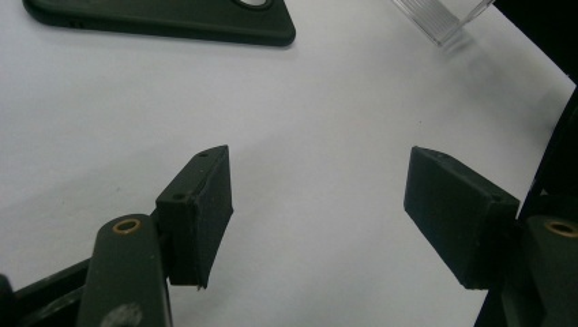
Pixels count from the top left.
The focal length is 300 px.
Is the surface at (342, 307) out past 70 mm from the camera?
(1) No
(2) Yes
(2)
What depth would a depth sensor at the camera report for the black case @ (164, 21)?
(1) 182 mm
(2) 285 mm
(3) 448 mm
(1)
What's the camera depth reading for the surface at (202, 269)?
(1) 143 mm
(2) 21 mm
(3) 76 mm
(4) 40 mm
(3)
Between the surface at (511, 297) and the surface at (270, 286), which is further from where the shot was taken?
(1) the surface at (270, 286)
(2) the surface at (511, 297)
(1)
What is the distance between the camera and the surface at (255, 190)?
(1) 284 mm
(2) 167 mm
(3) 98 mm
(2)
